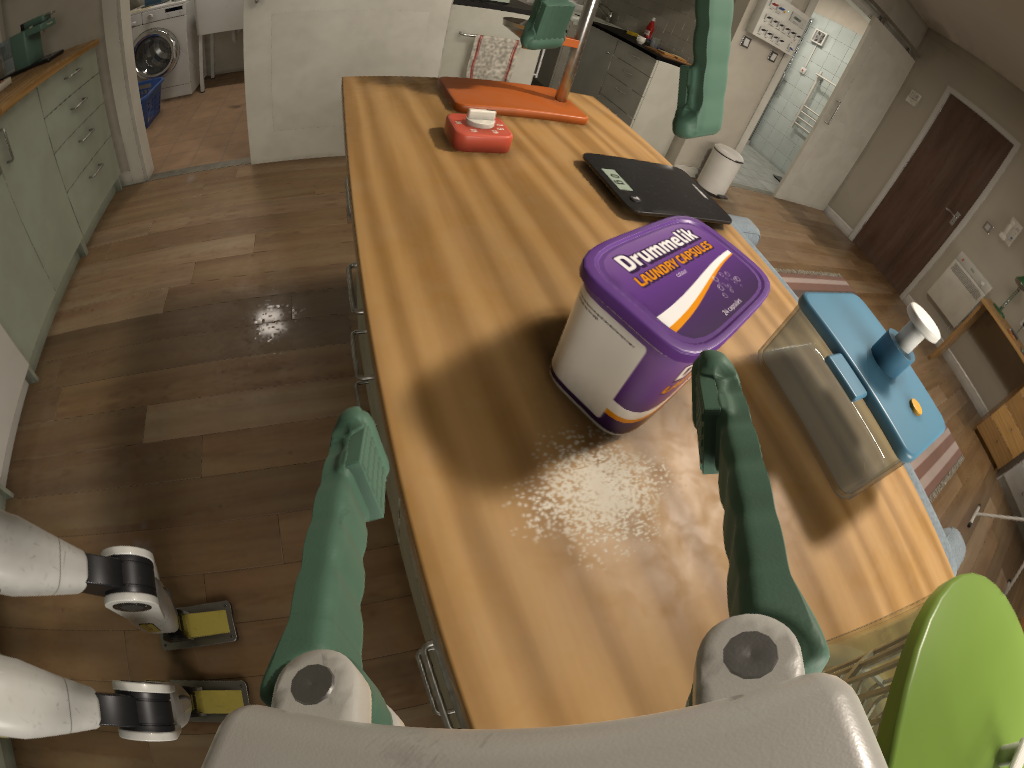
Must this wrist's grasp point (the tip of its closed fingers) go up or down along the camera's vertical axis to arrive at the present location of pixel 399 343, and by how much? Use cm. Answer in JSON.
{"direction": "up", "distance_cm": 4.5}

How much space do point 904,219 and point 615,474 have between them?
485.6 centimetres

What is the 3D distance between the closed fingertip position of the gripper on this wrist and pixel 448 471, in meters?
0.148

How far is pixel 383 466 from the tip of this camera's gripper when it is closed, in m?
0.064

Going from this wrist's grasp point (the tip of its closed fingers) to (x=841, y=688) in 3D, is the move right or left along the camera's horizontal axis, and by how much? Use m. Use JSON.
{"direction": "right", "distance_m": 0.035}

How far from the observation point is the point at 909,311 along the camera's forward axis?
0.316 metres

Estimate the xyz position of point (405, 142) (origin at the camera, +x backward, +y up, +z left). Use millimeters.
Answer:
(-577, 348, 154)

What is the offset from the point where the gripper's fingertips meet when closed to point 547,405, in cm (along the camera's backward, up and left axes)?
(-18.2, -0.5, -2.0)

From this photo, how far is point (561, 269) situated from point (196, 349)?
1.402 m

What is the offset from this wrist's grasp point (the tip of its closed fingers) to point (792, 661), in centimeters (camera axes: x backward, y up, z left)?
(12.4, -3.1, -3.6)

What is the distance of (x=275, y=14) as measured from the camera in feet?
4.523

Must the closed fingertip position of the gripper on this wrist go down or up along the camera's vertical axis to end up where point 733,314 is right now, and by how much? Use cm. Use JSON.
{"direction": "up", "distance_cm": 6.2}

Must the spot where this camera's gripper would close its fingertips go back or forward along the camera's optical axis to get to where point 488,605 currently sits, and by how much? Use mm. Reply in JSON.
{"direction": "forward", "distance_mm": 81}

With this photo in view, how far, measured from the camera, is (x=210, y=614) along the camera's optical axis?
838 millimetres

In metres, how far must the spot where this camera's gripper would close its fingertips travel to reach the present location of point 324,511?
0.087

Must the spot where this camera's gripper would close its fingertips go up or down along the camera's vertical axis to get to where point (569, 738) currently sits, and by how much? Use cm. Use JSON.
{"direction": "down", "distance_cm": 3.2}

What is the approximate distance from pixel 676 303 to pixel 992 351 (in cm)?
461.1

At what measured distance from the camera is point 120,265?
1.407 metres

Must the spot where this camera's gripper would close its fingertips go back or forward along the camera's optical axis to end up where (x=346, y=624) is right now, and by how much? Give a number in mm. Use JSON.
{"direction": "back", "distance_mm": 84}

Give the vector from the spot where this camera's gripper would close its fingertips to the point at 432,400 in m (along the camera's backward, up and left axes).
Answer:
(-0.160, 0.000, 0.068)
